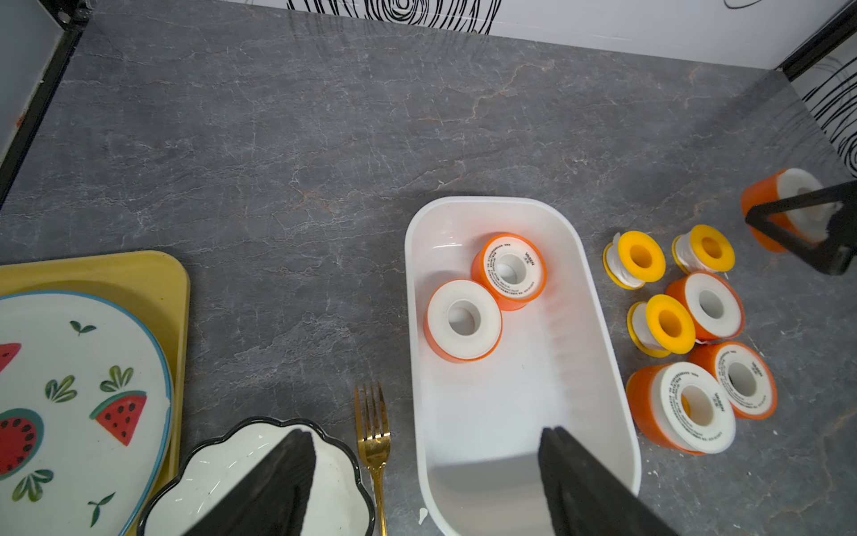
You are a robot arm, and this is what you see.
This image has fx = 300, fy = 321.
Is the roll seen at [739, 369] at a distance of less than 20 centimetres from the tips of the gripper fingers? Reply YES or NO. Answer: NO
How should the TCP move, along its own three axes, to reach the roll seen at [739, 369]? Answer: right by 32.6 centimetres, down by 13.7 centimetres, forward by 17.1 centimetres
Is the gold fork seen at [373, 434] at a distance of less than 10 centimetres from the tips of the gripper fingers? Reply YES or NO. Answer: NO
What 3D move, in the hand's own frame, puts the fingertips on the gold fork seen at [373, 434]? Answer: left by 4.4 centimetres, down by 14.0 centimetres, forward by 10.4 centimetres
